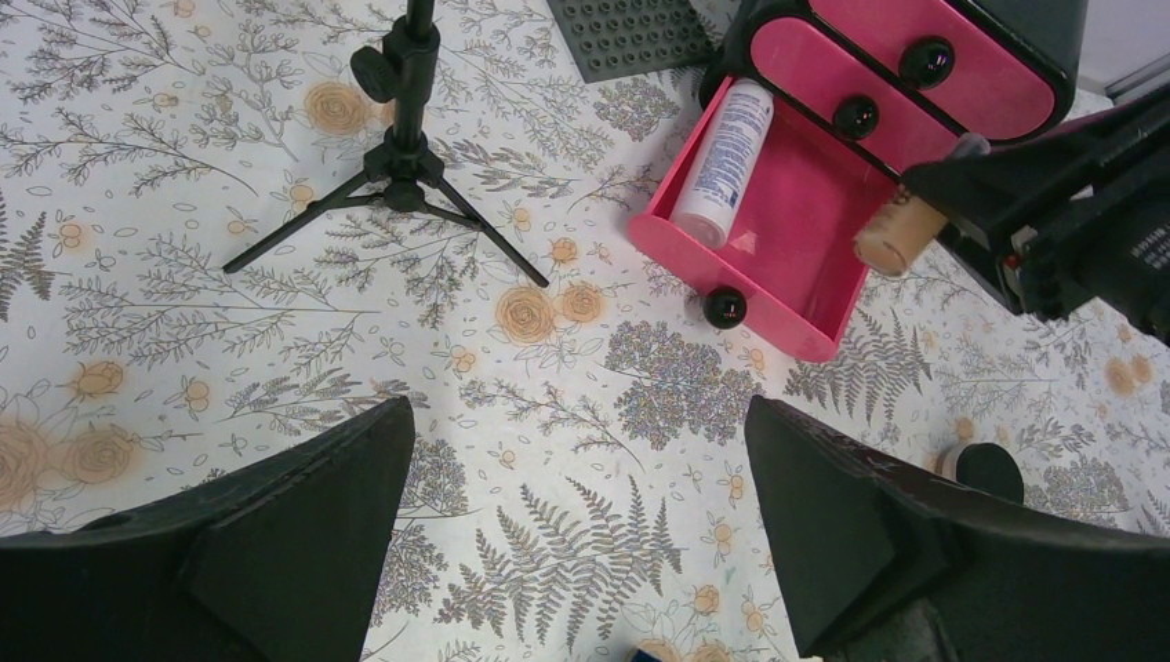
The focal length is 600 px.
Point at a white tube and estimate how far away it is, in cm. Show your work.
Position in the image: (704, 207)
Endpoints: (698, 151), (750, 172)
Apparent size = √((750 − 698)² + (172 − 151)²) = 56 px
Physical size ≈ 4.0 cm
Depth = focal length × physical size / apparent size = 600 × 4.0 / 56 = 42.9 cm
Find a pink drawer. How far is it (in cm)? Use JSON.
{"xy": [992, 83], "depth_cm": 36.6}
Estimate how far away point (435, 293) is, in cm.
37.7
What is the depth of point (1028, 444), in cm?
52.4
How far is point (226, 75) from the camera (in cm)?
36.7
